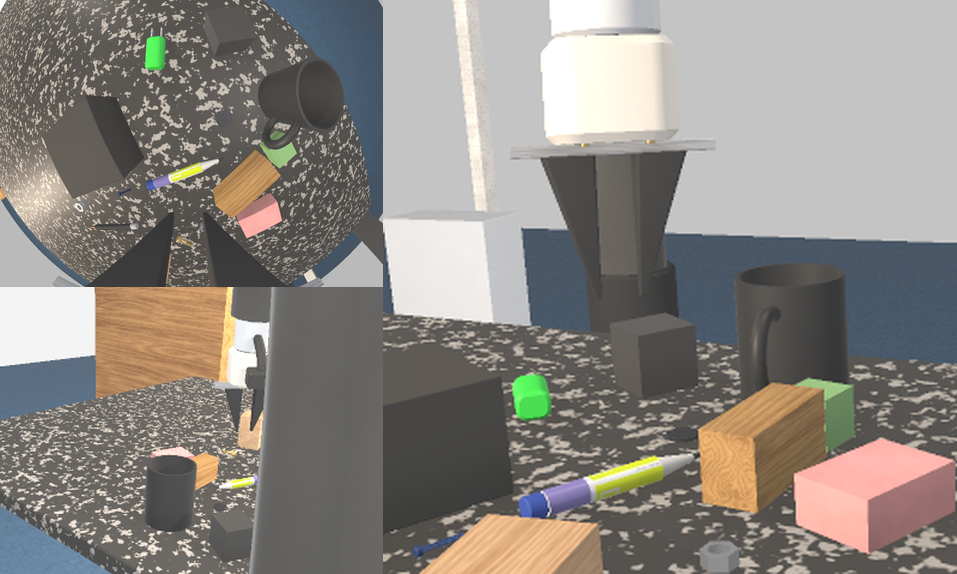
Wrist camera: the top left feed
(1) Judging from the image, how far is the box near (x=92, y=145) from the marker near (x=181, y=174)?
Solution: 4.5 inches
(2) The point at (x=326, y=97) — depth?
Solution: 4.9 inches
(3) What distance separates the marker near (x=181, y=174) from the camera?
Solution: 7.9 inches
(4) I need the actual distance from the bolt near (x=120, y=194) to the cube near (x=280, y=153), not the on-screen one.
Solution: 9.5 inches
(5) Let me know the depth of the box near (x=92, y=145).
Solution: 5.4 inches
(6) How far is the block near (x=244, y=184) located from the mug near (x=313, y=98)?
Solution: 5.6 inches
